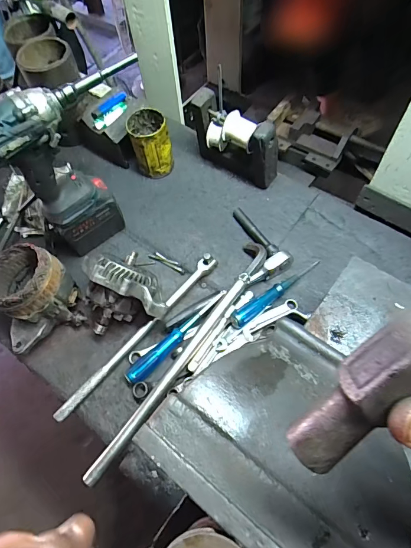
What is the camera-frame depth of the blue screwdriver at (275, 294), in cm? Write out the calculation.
Edge pixels: (231, 324), (318, 260)
Real size across the view: about 18.2 cm
Size in pixels = sqrt((318 - 231)^2 + (324 - 260)^2) = 108 px
Focal length: about 360 px
Depth = focal length * real size / size in pixels = 360 * 18.2 / 108 = 60.7 cm
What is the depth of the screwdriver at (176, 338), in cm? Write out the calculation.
Edge pixels: (125, 379), (225, 293)
Real size across the view: about 20.7 cm
Size in pixels = sqrt((225 - 125)^2 + (379 - 293)^2) = 132 px
Depth = focal length * real size / size in pixels = 360 * 20.7 / 132 = 56.5 cm
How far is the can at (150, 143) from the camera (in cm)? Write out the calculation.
Edge pixels: (141, 108), (161, 177)
Real size across the view: about 14.4 cm
Size in pixels = sqrt((161 - 141)^2 + (177 - 108)^2) = 72 px
Depth = focal length * real size / size in pixels = 360 * 14.4 / 72 = 72.0 cm
